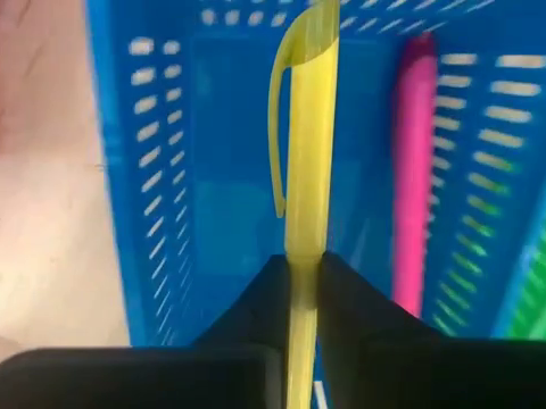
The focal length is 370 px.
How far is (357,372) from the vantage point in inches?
2.60

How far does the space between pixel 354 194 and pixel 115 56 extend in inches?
4.11

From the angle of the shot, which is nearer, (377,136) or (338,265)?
(338,265)

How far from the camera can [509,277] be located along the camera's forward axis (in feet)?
0.354

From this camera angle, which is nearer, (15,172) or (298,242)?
(298,242)

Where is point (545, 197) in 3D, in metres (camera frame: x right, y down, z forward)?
(0.071, -0.002, 0.097)

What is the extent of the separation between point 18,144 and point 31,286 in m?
0.062

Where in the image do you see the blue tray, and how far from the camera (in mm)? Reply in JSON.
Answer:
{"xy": [211, 148], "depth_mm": 140}

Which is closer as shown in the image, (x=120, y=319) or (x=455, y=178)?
(x=455, y=178)

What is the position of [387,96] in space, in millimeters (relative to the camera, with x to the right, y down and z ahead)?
(42, -40, 138)

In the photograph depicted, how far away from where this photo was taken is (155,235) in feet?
0.359

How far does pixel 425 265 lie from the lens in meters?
0.142

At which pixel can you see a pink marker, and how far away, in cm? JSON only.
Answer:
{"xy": [413, 170], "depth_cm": 12.7}

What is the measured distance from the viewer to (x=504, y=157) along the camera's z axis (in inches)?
4.20

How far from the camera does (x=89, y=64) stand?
125mm

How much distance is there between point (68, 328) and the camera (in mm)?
165

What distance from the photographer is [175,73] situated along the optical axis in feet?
0.384

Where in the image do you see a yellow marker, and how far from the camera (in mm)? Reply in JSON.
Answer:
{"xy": [309, 136], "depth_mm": 90}

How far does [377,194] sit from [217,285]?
0.261 ft

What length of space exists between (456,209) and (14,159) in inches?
6.29
